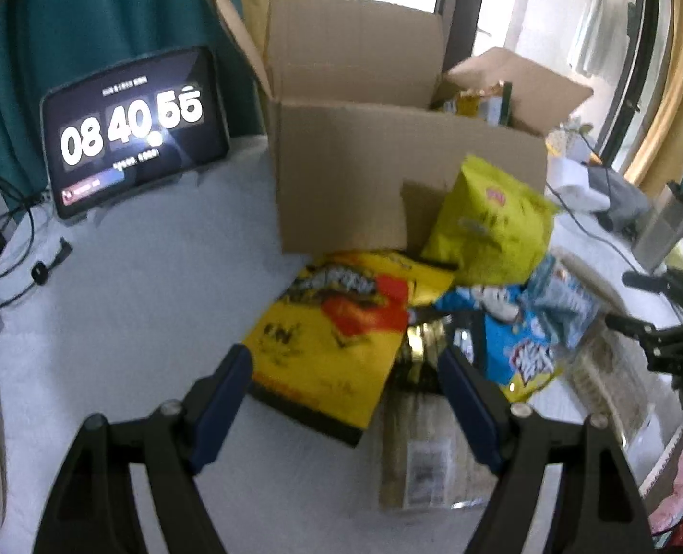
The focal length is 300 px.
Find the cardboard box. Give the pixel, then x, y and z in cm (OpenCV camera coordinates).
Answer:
[393, 166], at (3.7, -7.8, 19.6)

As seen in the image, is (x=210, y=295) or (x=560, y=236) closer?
(x=210, y=295)

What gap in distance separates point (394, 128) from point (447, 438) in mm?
200

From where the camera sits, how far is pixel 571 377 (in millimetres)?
189

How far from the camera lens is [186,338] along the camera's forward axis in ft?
0.625

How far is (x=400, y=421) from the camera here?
6.03 inches

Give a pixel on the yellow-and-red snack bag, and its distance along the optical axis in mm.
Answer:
(341, 334), 155 mm

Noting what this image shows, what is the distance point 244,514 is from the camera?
121 mm

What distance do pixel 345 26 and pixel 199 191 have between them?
0.991 feet

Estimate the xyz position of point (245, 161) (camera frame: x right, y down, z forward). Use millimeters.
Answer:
(-127, -152, 355)

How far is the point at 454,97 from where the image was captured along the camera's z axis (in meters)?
0.348

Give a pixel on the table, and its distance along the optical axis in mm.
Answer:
[120, 329], 183 mm

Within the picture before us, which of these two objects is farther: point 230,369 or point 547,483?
point 547,483

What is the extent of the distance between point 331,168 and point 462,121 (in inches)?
4.40

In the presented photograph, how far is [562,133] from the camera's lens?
0.389 m

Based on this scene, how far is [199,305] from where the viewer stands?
210 mm

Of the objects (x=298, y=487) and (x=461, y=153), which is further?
(x=461, y=153)

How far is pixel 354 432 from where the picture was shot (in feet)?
0.392

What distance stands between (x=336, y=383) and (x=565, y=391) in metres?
0.206

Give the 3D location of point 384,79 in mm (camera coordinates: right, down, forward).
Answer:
(63, -291, 361)
